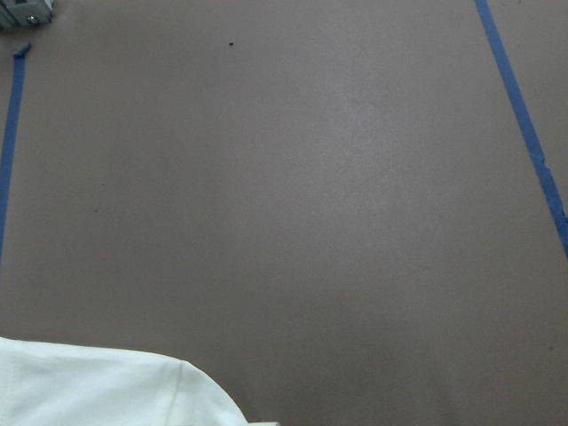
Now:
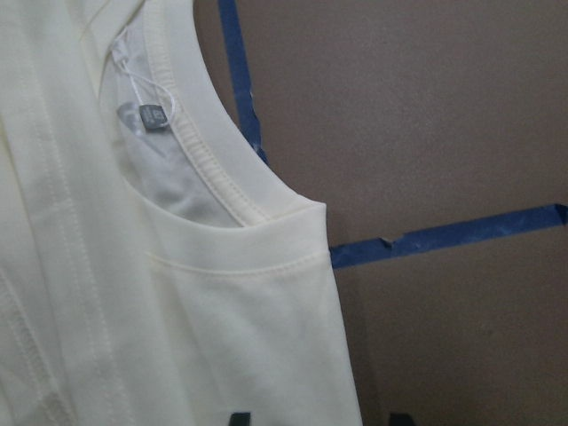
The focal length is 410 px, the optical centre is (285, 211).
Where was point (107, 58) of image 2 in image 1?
out of view
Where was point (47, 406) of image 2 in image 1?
out of view
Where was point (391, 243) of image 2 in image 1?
out of view
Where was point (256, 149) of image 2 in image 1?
out of view
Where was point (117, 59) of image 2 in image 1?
out of view
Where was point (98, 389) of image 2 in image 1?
out of view
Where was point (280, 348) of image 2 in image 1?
out of view
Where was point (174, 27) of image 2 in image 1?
out of view
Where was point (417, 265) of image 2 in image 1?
out of view
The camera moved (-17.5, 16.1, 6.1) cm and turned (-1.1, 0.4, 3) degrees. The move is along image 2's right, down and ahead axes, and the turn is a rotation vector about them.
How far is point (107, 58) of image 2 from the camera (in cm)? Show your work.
Same point in image 1: out of view, so can't triangulate
Estimated depth ≈ 22.7 cm
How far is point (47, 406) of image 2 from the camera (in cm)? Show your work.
Same point in image 1: out of view, so can't triangulate
Estimated depth ≈ 16.2 cm
